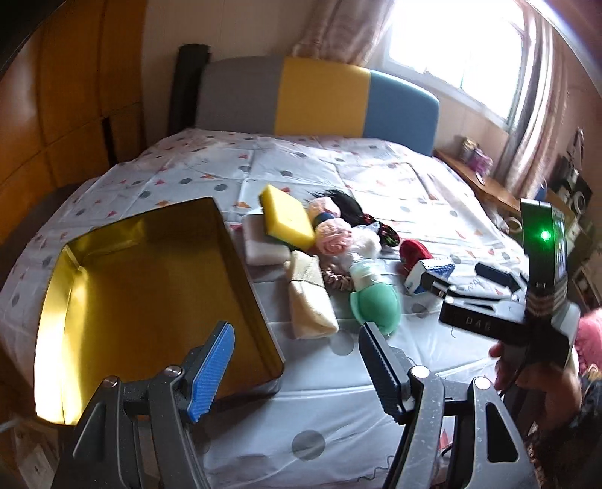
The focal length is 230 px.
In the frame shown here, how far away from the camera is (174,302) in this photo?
248mm

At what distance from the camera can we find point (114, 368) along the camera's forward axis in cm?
17.6

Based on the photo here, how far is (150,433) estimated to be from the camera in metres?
0.141

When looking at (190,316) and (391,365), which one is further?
(190,316)

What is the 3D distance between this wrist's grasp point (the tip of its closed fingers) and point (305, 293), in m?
0.118

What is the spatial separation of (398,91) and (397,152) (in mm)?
377

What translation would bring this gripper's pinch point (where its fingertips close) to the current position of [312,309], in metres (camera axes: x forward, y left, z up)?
(0.104, -0.017, -0.013)

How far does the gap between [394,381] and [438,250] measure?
0.419m

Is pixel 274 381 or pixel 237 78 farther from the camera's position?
pixel 237 78

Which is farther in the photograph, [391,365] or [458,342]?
[458,342]

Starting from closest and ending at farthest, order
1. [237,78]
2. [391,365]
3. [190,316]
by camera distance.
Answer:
[391,365]
[190,316]
[237,78]

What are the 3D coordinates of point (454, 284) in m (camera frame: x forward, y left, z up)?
(0.162, -0.133, -0.019)

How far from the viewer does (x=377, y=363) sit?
3.39 inches

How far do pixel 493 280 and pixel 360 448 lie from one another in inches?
9.25

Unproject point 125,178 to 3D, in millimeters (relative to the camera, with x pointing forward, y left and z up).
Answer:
(473, 465, 229)

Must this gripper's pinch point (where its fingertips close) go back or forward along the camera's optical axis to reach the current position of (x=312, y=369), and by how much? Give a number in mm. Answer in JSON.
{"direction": "forward", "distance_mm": 85}

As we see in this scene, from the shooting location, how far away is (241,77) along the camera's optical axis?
2.444ft

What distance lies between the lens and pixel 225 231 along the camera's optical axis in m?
0.272

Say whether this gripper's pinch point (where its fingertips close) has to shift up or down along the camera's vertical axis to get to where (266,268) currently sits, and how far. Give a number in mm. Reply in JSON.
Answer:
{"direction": "up", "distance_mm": 28}

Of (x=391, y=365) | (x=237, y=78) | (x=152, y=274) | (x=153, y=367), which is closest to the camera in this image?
(x=391, y=365)

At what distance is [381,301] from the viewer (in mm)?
247

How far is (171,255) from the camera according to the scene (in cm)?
29.7

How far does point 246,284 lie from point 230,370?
8.8 cm

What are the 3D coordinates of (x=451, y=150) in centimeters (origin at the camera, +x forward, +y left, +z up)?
(111.7, -100.1, 72.4)

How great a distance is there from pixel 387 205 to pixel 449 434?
1.517 feet

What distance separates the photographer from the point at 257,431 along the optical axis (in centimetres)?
16.4

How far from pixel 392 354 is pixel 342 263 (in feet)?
0.731
